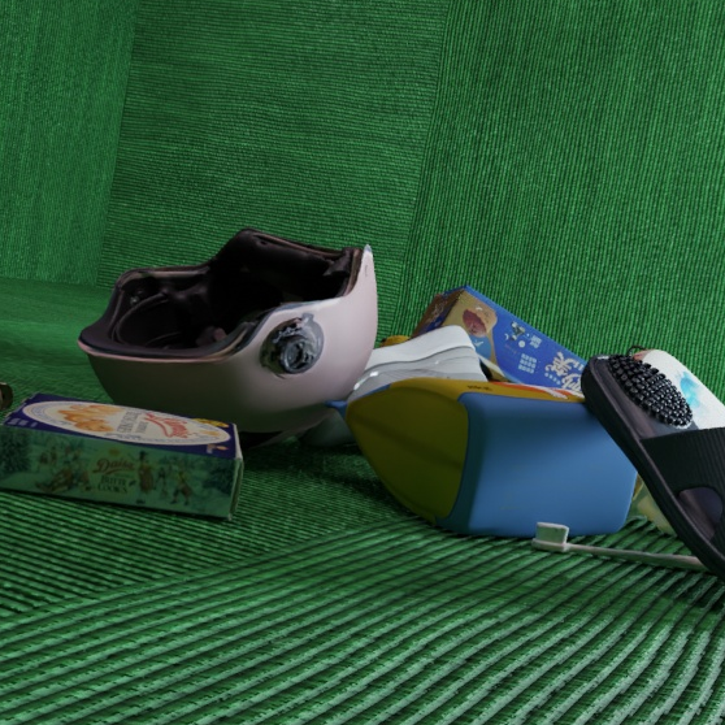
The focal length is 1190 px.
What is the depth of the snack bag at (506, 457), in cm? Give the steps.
Edge pixels: (363, 453), (636, 470)
Real span: about 20.8 cm
Apparent span = sqrt((636 - 363)^2 + (470 - 453)^2) = 274 px
Depth = focal length * real span / apparent span = 1190 * 20.8 / 274 = 90.3 cm
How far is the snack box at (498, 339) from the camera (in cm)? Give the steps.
Edge pixels: (426, 307), (579, 382)
Real span: about 19.9 cm
Apparent span = sqrt((579 - 426)^2 + (382 - 307)^2) = 170 px
Depth = focal length * real span / apparent span = 1190 * 19.9 / 170 = 139.3 cm
